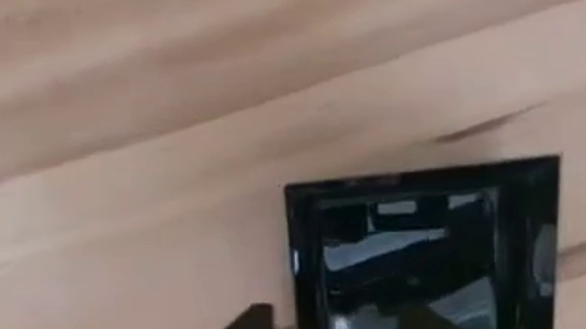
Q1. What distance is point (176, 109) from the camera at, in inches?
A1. 5.5 in.

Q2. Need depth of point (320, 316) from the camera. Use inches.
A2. 5.4 in.

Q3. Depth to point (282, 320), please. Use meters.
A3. 0.153 m.

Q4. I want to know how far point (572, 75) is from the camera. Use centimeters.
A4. 14.9 cm.

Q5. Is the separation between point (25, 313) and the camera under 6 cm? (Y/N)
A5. N.

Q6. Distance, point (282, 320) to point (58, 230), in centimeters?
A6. 5.9 cm.

